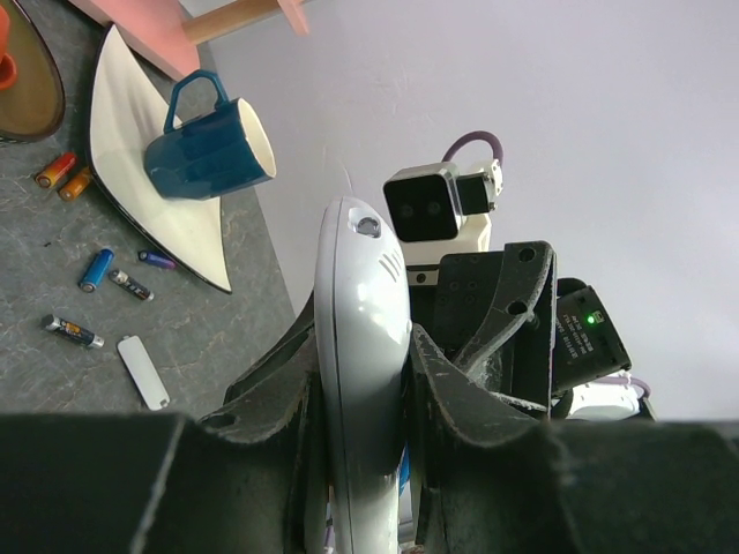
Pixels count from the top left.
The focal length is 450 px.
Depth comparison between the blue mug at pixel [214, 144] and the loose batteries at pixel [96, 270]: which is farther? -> The blue mug.
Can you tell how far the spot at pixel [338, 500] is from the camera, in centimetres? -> 10.1 centimetres.
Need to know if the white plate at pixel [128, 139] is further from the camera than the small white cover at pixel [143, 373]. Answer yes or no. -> Yes.
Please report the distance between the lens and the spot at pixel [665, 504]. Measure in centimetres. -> 3.0 centimetres.
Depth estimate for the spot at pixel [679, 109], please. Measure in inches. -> 30.7 inches.
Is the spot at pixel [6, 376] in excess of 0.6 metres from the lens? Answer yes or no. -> No.
